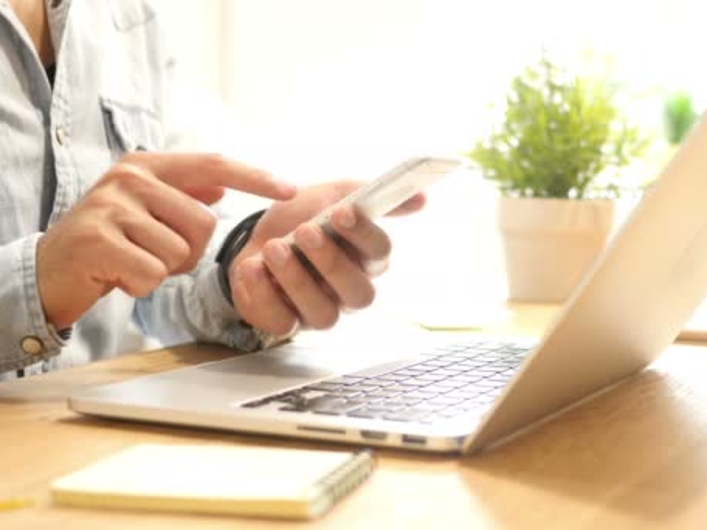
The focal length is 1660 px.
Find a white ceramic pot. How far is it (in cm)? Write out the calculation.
Pixel: (551, 244)
Edge pixels: (509, 279), (606, 199)
Apparent span = √((606 − 509)² + (279 − 199)²) = 126 px
Real span ≈ 14.3 cm
Distance = focal length × real span / apparent span = 1660 × 14.3 / 126 = 188.4 cm
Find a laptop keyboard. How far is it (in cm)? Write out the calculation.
Pixel: (413, 388)
Edge pixels: (245, 406), (527, 354)
Apparent span = √((527 − 245)² + (406 − 354)²) = 287 px
Real span ≈ 17.9 cm
Distance = focal length × real span / apparent span = 1660 × 17.9 / 287 = 103.5 cm
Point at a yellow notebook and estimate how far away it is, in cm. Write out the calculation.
Pixel: (216, 479)
Edge pixels: (51, 485), (371, 470)
Apparent span = √((371 − 51)² + (485 − 470)²) = 320 px
Real span ≈ 16.0 cm
Distance = focal length × real span / apparent span = 1660 × 16.0 / 320 = 83.0 cm
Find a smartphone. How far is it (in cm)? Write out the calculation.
Pixel: (391, 188)
Edge pixels: (289, 237), (456, 158)
Apparent span = √((456 − 289)² + (237 − 158)²) = 185 px
Real span ≈ 12.2 cm
Distance = focal length × real span / apparent span = 1660 × 12.2 / 185 = 109.5 cm
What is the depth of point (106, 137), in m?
1.507
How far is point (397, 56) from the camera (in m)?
2.484
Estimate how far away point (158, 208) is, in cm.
111.2
